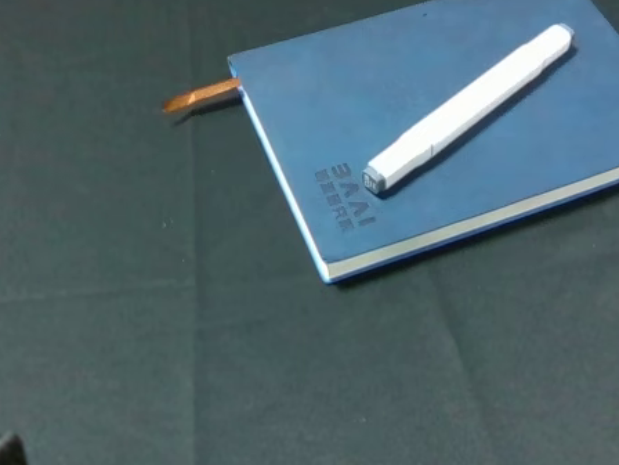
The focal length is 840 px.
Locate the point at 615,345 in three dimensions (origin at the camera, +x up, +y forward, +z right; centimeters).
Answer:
(-5.1, 37.3, 13.8)

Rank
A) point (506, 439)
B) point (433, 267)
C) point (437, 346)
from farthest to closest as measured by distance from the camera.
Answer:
1. point (433, 267)
2. point (437, 346)
3. point (506, 439)

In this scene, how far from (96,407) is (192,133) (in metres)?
0.165

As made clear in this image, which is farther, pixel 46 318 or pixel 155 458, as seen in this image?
pixel 46 318

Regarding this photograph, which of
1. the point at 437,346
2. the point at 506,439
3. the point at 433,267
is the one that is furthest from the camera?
the point at 433,267

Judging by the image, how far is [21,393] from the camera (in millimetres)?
372

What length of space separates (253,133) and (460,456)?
0.209m

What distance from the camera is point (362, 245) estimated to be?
0.389m

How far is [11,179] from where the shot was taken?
448mm

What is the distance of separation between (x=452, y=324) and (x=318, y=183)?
3.75 inches

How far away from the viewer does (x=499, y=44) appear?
1.532 ft

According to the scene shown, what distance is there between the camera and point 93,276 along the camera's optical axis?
408 mm

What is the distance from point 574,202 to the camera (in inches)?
16.69

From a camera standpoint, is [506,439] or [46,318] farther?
[46,318]

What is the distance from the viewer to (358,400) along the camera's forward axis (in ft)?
1.188

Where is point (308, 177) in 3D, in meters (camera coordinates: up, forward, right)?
(0.027, 0.415, 0.000)

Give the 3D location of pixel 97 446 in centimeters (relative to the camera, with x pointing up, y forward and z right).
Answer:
(-2.9, 11.6, -2.9)

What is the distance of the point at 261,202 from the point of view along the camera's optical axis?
0.431 m

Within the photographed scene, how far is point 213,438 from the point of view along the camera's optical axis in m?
0.354

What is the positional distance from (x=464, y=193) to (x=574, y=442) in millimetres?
128

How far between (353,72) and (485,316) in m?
0.156

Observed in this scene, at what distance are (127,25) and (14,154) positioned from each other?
4.43 inches
